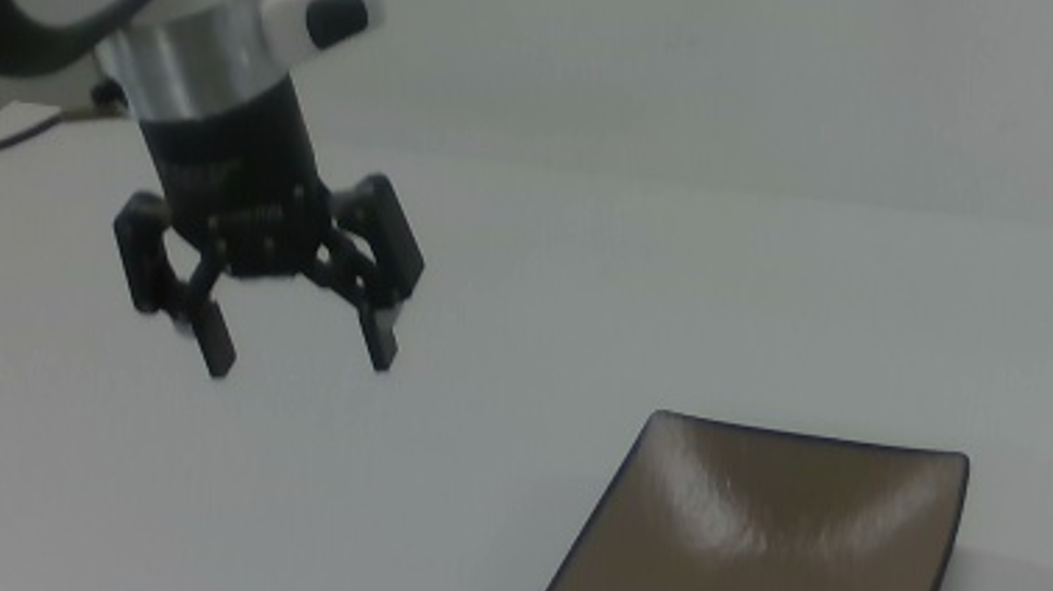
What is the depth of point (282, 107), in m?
0.794
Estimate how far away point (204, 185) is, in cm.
78.9
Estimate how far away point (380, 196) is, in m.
0.822
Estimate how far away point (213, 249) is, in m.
0.832
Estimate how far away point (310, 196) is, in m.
0.818
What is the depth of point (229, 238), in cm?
83.1
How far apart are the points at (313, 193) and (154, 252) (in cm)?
10.0
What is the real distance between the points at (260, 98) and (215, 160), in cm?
3.7
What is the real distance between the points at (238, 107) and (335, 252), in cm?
9.7
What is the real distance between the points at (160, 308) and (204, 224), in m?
0.063
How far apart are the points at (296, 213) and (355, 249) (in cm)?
4.4
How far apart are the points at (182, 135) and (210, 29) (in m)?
0.059
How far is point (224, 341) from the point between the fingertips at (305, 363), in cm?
4.5
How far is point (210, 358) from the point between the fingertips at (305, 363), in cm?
4.9
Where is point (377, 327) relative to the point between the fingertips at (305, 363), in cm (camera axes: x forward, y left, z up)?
-3.2, -4.1, 2.0
